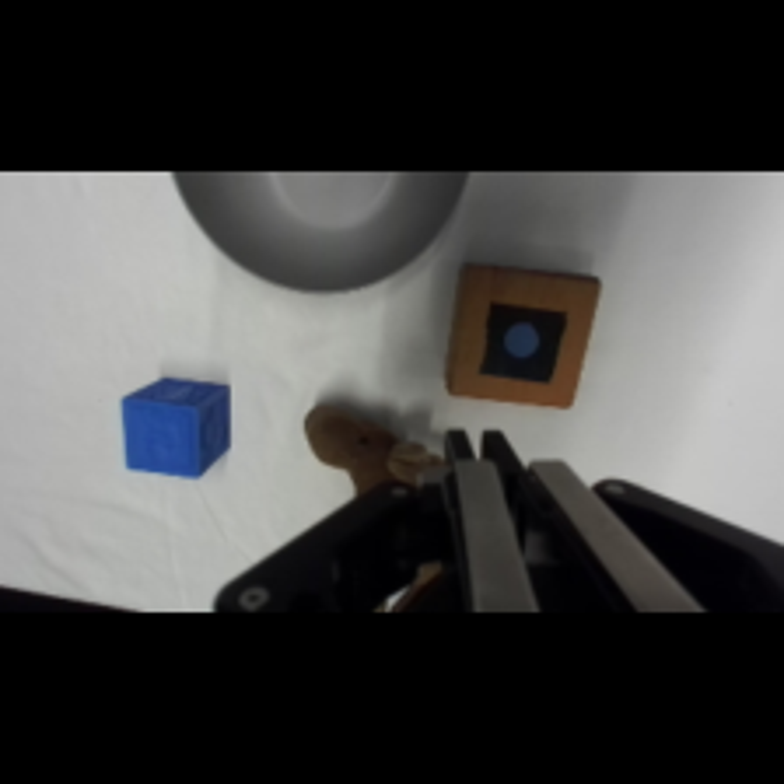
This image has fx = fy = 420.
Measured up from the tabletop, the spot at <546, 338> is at 3.5 cm.
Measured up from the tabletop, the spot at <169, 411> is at 4.8 cm.
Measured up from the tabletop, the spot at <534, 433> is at 0.0 cm.
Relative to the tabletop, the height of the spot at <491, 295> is 3.5 cm.
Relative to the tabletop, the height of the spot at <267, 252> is 3.6 cm.
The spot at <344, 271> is 3.7 cm above the tabletop.
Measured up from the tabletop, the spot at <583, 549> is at 25.0 cm.
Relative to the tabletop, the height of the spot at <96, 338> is 0.0 cm.
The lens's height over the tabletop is 32.4 cm.
